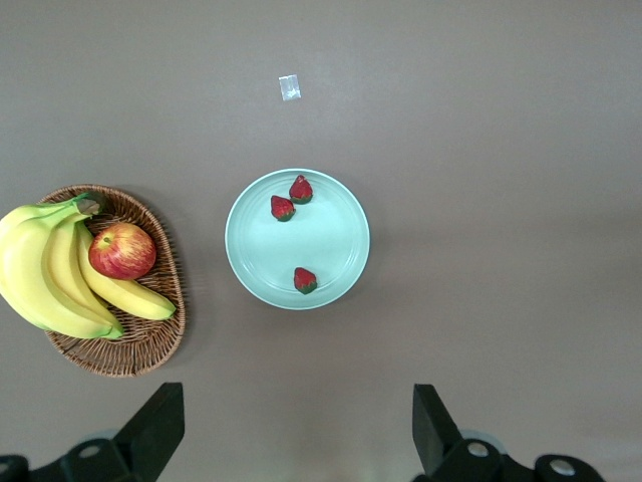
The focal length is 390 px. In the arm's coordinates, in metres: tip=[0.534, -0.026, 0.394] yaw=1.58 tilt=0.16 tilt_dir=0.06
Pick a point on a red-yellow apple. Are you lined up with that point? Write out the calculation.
Red-yellow apple: pixel (123, 250)
Going straight down, the gripper lands at: (314, 221)
Offset right in the image ≈ -0.237 m
Offset up in the image ≈ -0.019 m
Image right, in the arm's axes = (cos(yaw), sin(yaw)) = (cos(1.58), sin(1.58)) = (-0.009, 1.000)
Image up, in the arm's axes = (-sin(yaw), cos(yaw)) = (-1.000, -0.009)
Move = offset right × image right + offset up × image up = -0.237 × (-0.009, 1.000) + (-0.019) × (-1.000, -0.009) = (0.021, -0.237) m
New position = tip + move = (0.534, -0.026) + (0.021, -0.237) = (0.555, -0.263) m
Length of the move = √(0.021² + (-0.237)²) = 0.238 m
Lined up (within 0.02 m)? 0.238 ≥ 0.02, so no
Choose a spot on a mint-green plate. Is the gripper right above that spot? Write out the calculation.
Mint-green plate: pixel (324, 240)
Going straight down, the gripper lands at: (314, 221)
Offset right in the image ≈ 0.014 m
Offset up in the image ≈ -0.026 m
Image right, in the arm's axes = (cos(yaw), sin(yaw)) = (cos(1.58), sin(1.58)) = (-0.009, 1.000)
Image up, in the arm's axes = (-sin(yaw), cos(yaw)) = (-1.000, -0.009)
Move = offset right × image right + offset up × image up = 0.014 × (-0.009, 1.000) + (-0.026) × (-1.000, -0.009) = (0.026, 0.014) m
New position = tip + move = (0.534, -0.026) + (0.026, 0.014) = (0.560, -0.012) m
Length of the move = √(0.026² + 0.014²) = 0.030 m
Lined up (within 0.02 m)? 0.030 ≥ 0.02, so no
